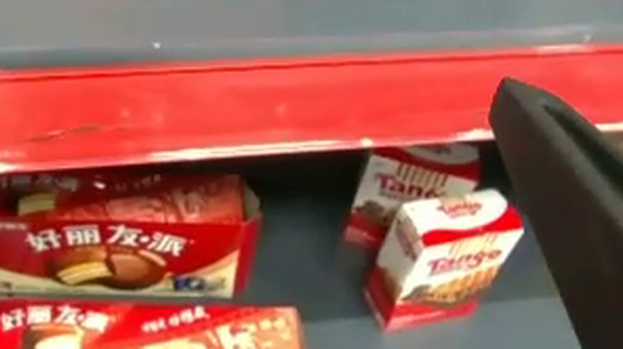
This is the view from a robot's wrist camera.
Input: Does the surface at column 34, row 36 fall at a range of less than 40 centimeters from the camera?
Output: yes
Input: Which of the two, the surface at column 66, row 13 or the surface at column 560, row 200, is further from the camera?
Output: the surface at column 66, row 13
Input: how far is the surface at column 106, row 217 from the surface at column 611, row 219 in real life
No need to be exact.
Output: about 46 centimeters
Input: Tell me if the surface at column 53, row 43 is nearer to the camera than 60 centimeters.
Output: yes
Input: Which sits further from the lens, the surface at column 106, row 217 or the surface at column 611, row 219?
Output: the surface at column 106, row 217
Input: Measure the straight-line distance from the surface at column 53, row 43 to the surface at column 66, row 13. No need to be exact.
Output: about 2 centimeters
